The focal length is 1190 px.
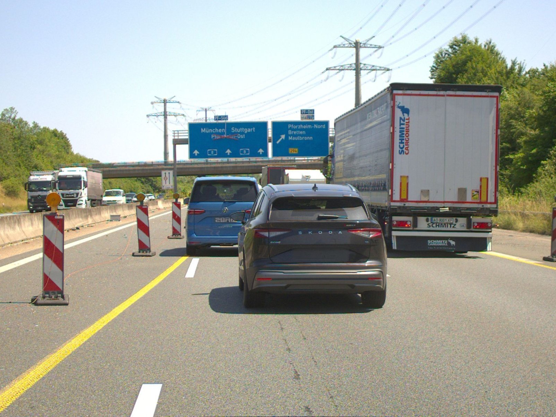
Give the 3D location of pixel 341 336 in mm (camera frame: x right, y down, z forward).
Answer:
(655, 1322, 12342)

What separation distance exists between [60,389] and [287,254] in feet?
17.9

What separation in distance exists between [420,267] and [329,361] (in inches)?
547

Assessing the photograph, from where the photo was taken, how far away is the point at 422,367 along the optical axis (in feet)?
34.0

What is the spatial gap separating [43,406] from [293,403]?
69.9 inches

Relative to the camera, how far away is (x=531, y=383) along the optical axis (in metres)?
9.52

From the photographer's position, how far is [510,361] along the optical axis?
10780 millimetres

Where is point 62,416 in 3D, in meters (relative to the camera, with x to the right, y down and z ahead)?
(-1.42, 1.37, 7.87)

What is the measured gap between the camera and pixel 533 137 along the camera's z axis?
224 ft

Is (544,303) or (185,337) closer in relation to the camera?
(185,337)

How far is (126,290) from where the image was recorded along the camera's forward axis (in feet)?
59.7

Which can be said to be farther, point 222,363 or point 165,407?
point 222,363

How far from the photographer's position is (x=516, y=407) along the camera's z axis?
854 centimetres

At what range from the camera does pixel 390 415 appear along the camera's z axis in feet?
26.9

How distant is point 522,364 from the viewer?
418 inches

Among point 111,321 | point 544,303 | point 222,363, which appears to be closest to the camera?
point 222,363

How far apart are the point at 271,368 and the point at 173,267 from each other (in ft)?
44.3

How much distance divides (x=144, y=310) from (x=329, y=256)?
2.58 metres

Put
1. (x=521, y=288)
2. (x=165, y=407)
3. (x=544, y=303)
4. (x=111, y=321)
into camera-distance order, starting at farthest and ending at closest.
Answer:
(x=521, y=288)
(x=544, y=303)
(x=111, y=321)
(x=165, y=407)

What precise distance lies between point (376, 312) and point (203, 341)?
3646 mm

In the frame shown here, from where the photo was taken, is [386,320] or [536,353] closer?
[536,353]

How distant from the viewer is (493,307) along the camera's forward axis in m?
15.8

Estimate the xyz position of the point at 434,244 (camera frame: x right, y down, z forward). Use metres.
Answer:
(3.57, 0.82, 27.22)
